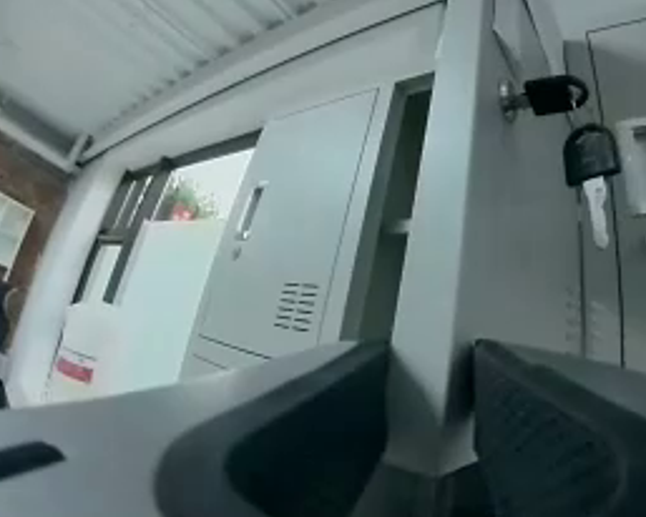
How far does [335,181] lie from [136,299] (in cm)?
264.1

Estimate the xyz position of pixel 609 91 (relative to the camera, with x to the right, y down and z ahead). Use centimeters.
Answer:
(29.7, -16.5, 29.4)

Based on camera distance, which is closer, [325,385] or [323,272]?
[325,385]

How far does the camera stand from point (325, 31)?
1532mm

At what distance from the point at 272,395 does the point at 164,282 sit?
267.6cm

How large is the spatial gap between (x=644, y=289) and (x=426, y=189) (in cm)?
26.0

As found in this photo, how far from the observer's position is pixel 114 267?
3.064 m

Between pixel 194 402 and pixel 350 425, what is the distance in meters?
0.040

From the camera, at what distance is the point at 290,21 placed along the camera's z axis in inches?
68.59

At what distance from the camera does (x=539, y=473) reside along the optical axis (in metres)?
0.077

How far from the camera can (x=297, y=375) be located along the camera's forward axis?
0.323ft

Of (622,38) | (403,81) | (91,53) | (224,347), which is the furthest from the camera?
(91,53)

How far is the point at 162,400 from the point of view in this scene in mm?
85

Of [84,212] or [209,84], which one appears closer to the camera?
[209,84]

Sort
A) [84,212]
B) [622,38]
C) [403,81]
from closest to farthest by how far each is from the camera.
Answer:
[622,38]
[403,81]
[84,212]

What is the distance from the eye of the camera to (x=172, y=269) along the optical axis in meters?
2.544

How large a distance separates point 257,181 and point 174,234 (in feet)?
7.283

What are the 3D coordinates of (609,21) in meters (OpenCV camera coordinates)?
(0.337, -0.275, 0.306)

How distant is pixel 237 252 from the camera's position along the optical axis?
2.147 ft

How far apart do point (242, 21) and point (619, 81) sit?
2.082m

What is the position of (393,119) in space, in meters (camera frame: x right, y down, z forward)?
(0.099, -0.204, 0.527)

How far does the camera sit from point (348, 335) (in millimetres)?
461

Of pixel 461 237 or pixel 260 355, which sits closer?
pixel 461 237
